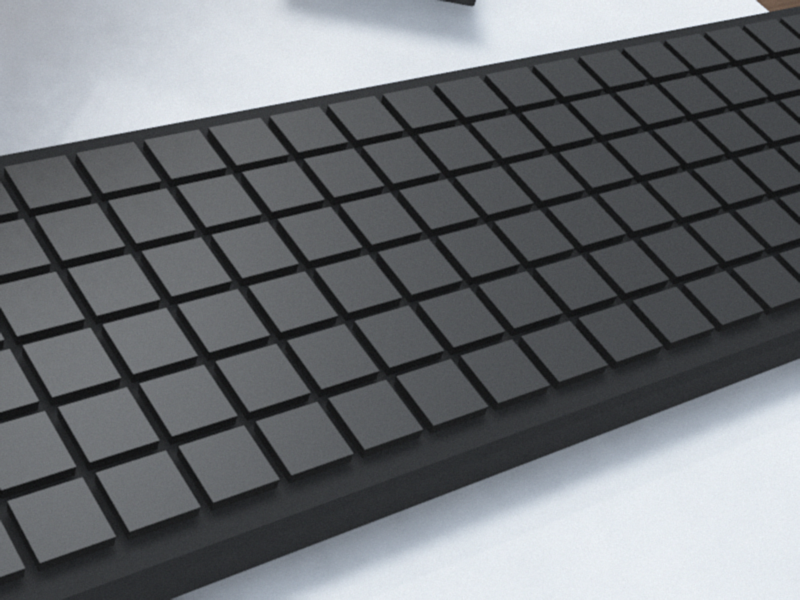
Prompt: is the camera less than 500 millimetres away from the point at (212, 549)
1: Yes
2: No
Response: 1

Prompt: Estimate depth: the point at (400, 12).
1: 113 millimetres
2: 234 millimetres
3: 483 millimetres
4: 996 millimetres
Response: 3

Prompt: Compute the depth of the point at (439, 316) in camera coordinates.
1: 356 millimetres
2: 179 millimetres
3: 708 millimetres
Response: 1

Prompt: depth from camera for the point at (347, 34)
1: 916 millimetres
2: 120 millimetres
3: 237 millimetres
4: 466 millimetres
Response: 4

